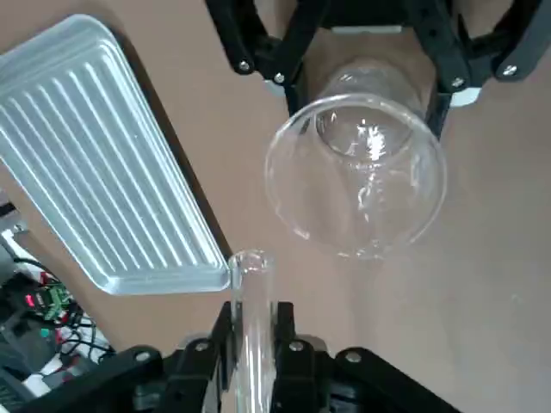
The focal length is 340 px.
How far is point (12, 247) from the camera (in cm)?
43.6
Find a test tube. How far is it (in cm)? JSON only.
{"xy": [251, 267], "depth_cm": 13.5}
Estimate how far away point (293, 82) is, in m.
0.175
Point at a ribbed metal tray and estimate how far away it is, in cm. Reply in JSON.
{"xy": [84, 150], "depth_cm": 31.0}
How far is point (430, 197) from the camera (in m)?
0.142
